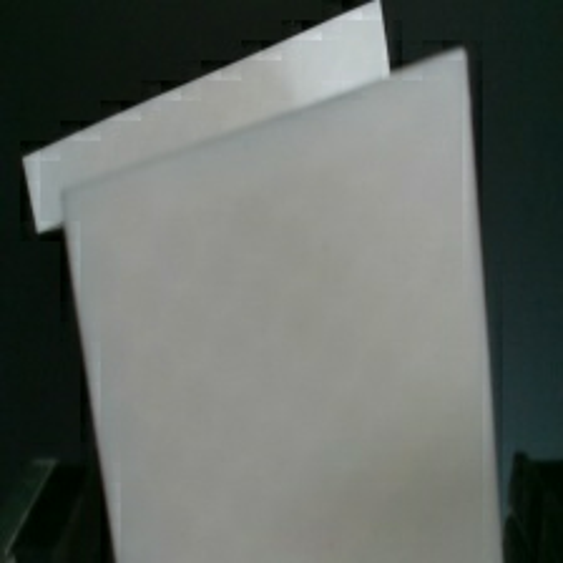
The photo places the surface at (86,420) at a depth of 222 mm.
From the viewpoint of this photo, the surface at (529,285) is 237 mm away.
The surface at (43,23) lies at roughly 205 mm from the camera.
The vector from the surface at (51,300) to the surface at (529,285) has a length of 272 mm.
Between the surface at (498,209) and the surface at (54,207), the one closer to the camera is the surface at (54,207).
